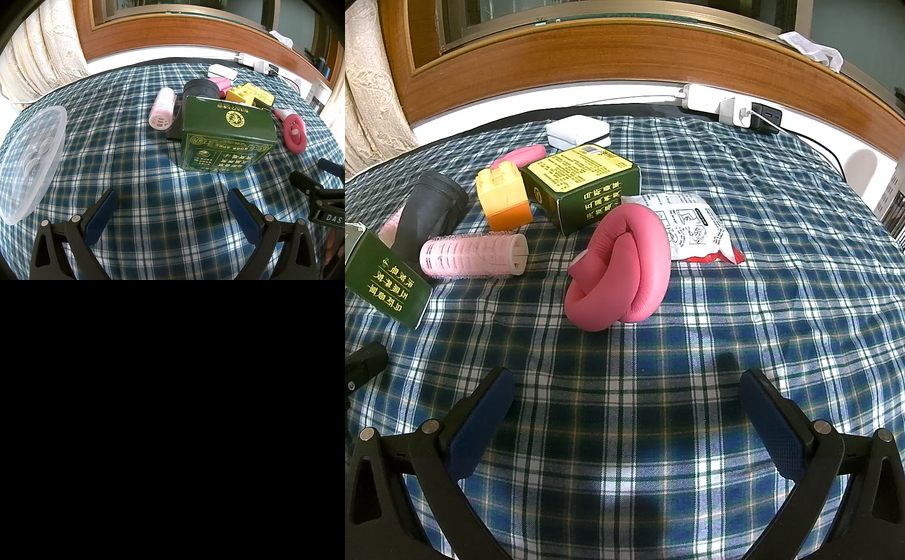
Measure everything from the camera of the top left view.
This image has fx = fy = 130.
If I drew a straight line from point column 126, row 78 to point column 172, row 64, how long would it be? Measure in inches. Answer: Looks like 5.7 in.
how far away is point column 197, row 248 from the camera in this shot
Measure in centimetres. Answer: Somewhere near 8.6 cm.
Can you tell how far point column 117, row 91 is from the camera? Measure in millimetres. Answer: Approximately 230 mm.
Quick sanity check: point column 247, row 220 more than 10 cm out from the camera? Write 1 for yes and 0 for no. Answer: 0
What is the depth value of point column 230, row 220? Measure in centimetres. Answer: 9.9 cm or so.
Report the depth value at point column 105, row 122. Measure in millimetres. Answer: Roughly 173 mm.
